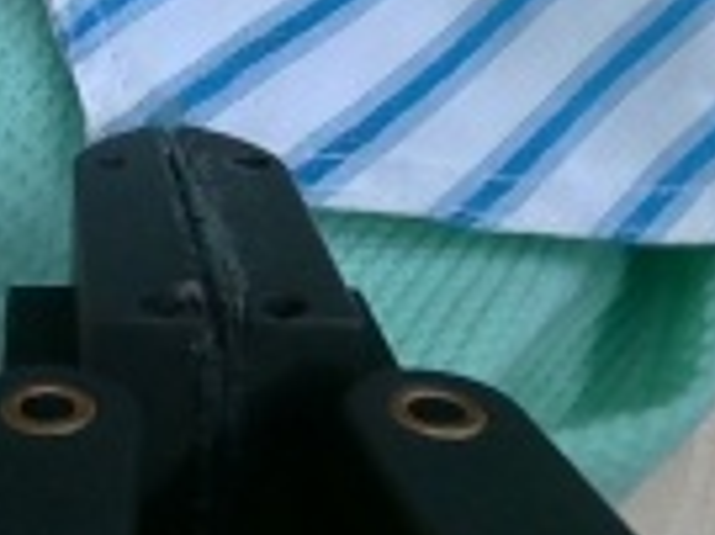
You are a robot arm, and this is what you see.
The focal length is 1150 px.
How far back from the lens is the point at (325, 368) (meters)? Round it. about 0.08 meters
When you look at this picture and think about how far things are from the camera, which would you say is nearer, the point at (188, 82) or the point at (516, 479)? the point at (516, 479)
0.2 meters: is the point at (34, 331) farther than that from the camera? no
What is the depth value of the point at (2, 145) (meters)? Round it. about 0.10 meters
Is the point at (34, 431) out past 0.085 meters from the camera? no
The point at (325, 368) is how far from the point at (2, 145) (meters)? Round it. about 0.04 meters
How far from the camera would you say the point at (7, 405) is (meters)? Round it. about 0.07 meters
